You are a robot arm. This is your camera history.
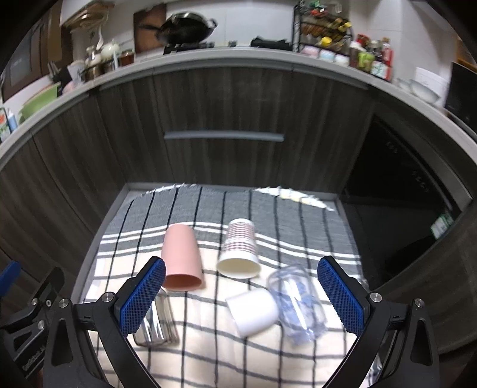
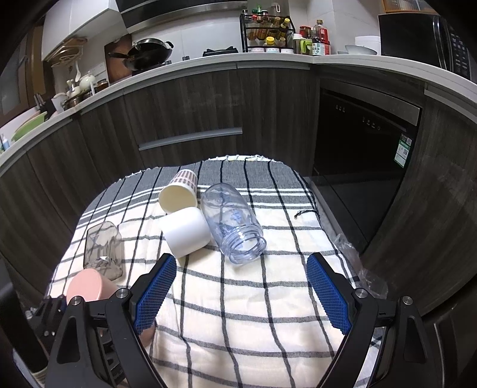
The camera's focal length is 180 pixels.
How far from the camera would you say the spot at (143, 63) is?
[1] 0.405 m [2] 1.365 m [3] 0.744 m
[3]

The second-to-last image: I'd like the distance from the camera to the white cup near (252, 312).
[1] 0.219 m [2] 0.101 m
[1]

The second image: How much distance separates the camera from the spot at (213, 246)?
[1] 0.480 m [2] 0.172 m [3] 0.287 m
[3]

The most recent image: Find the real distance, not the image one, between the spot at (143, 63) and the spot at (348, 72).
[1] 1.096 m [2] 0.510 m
[1]

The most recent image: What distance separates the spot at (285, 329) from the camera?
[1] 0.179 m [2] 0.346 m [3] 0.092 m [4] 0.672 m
[1]

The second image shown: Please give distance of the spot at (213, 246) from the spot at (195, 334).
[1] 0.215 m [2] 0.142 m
[2]

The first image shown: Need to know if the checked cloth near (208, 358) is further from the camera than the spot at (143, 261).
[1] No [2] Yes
[1]

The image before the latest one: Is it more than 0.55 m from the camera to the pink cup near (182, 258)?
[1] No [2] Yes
[1]

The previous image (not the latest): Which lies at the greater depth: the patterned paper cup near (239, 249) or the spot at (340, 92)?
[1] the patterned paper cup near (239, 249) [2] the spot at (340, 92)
[2]

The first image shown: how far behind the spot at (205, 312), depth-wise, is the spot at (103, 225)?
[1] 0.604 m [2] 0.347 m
[1]

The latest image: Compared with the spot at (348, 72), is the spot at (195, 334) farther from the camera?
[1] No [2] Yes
[1]

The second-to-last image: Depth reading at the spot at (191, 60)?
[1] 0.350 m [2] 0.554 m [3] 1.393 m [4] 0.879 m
[2]

